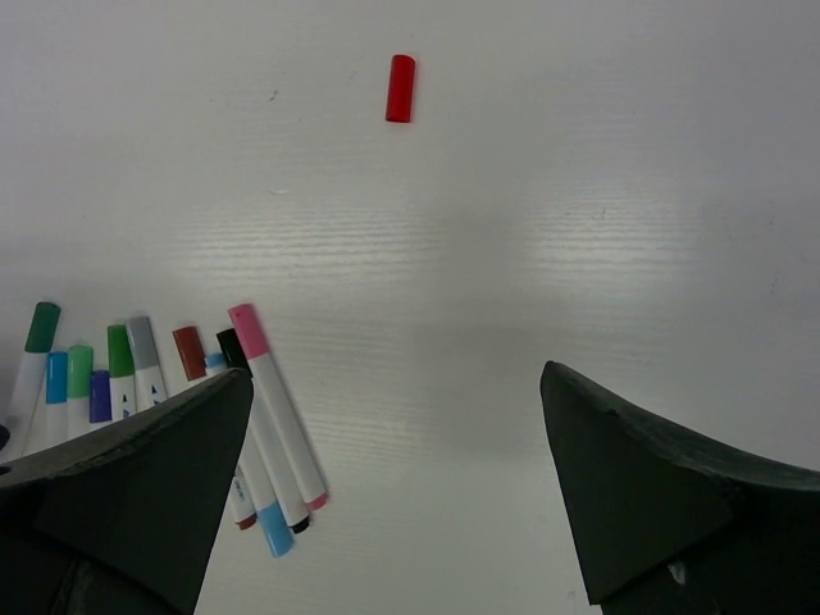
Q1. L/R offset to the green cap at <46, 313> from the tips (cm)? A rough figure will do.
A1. 21 left

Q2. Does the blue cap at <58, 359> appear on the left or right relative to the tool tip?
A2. left

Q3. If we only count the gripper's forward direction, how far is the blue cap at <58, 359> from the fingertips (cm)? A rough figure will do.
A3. 9

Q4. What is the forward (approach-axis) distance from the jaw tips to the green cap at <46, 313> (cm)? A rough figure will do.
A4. 11

